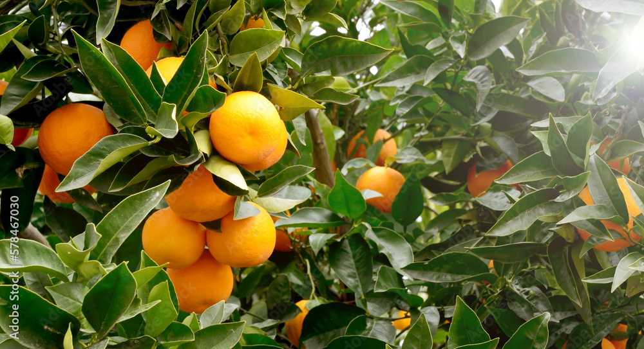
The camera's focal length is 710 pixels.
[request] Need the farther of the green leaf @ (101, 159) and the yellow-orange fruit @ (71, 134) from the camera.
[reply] The yellow-orange fruit.
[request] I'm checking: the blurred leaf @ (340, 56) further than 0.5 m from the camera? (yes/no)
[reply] Yes.
